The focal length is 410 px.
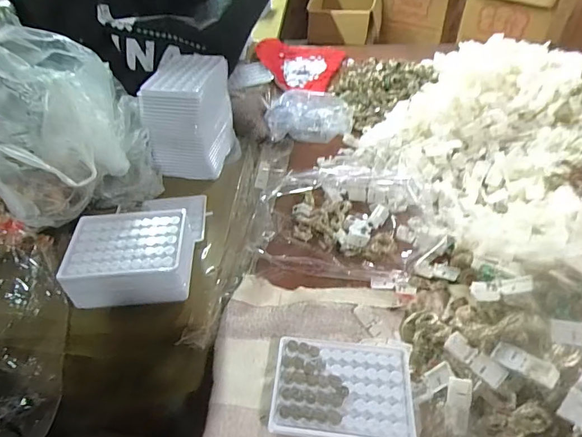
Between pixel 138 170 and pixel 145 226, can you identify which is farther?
pixel 138 170

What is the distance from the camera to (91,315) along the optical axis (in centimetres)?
49.3

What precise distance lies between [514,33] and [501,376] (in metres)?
2.357

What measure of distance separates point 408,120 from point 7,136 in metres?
0.629

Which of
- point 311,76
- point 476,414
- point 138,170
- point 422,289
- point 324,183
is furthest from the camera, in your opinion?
point 311,76

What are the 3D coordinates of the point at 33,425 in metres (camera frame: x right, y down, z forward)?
(-0.296, 0.238, 0.460)

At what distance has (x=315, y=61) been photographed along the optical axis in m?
1.047

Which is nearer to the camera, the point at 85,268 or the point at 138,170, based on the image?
the point at 85,268

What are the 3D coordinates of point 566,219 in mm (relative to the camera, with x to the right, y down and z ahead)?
(329, 2, 512)

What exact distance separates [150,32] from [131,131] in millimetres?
158

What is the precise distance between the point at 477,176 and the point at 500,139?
114 millimetres

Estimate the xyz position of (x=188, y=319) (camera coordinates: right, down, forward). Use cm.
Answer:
(-11.8, 11.6, 47.1)

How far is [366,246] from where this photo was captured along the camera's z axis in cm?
56.6

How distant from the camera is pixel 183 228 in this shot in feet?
1.616

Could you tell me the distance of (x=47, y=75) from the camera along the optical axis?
50.8 centimetres

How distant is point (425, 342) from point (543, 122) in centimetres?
50.5

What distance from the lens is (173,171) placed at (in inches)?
24.47

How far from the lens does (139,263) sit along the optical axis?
453 mm

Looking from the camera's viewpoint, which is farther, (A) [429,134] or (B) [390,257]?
(A) [429,134]

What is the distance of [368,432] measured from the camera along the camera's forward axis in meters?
0.378

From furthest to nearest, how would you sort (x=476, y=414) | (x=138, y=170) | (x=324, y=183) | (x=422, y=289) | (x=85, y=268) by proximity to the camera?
(x=324, y=183)
(x=138, y=170)
(x=422, y=289)
(x=85, y=268)
(x=476, y=414)

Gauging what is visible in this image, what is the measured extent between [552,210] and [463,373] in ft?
0.868

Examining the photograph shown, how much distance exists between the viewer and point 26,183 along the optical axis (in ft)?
1.623
